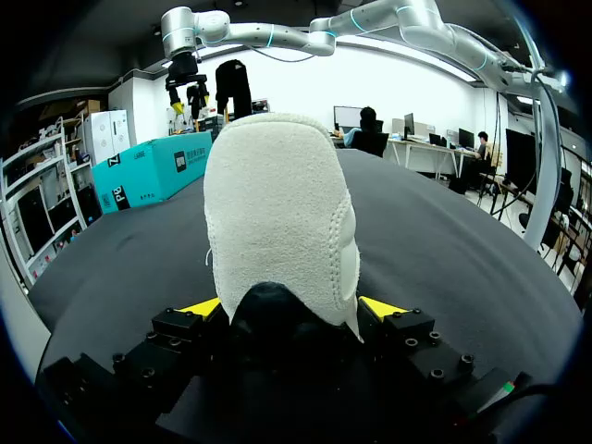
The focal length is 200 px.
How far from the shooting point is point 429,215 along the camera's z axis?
0.799ft

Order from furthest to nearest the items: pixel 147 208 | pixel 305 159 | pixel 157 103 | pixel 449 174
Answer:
pixel 449 174 > pixel 157 103 > pixel 147 208 > pixel 305 159

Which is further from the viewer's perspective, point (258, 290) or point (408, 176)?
point (408, 176)

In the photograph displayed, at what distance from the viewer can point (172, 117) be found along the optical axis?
8.750ft

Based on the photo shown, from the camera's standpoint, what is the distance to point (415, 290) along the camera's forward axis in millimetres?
131

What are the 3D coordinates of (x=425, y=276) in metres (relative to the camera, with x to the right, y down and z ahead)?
(0.118, 0.045, 0.144)

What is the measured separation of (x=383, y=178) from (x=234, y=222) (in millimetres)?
438

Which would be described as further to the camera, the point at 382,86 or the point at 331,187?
the point at 382,86

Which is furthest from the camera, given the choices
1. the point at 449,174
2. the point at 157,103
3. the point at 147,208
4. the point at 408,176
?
the point at 449,174

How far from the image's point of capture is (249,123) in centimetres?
7.6

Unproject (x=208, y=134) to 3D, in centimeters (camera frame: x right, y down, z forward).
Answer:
(-33.4, -35.8, 64.8)

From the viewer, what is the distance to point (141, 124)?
2.28 m

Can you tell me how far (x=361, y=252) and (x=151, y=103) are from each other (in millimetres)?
4280

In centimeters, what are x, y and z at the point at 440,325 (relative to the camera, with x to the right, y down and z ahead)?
(10.4, 7.0, 9.7)

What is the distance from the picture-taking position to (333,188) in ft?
0.26

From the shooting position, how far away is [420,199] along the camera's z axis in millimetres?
301

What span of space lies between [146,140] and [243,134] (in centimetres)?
384.9

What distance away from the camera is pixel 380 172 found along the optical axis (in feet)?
1.58

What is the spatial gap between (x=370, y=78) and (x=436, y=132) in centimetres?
176.7

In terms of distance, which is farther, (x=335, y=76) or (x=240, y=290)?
(x=335, y=76)

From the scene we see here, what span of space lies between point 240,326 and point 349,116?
333.4 cm

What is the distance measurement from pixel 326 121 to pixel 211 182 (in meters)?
3.30

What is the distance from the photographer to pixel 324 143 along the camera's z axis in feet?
0.26
